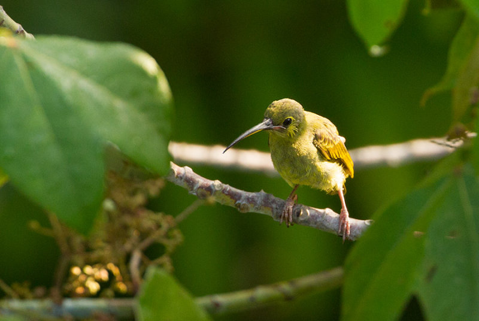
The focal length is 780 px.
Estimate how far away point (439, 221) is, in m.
0.339
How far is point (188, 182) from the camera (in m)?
0.411
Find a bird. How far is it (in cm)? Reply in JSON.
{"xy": [305, 154], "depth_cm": 48.1}
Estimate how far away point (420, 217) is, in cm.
33.7
